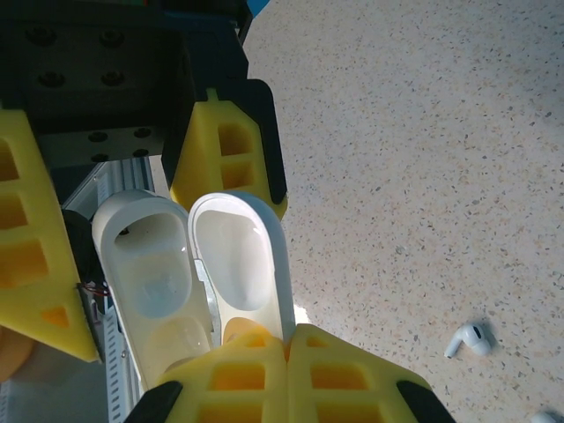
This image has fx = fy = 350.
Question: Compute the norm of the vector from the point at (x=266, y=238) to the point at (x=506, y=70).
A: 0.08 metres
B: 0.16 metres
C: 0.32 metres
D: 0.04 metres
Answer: C

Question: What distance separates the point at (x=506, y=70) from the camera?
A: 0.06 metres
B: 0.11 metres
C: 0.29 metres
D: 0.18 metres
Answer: C

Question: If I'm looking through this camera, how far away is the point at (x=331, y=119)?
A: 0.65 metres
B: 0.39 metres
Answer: B

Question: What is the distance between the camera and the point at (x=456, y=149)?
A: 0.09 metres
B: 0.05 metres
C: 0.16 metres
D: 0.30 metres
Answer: D

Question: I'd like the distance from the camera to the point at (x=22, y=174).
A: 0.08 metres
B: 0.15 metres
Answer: A

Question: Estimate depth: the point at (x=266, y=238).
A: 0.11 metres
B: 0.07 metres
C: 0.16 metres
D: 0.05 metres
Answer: B

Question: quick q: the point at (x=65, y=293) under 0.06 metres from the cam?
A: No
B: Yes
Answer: A

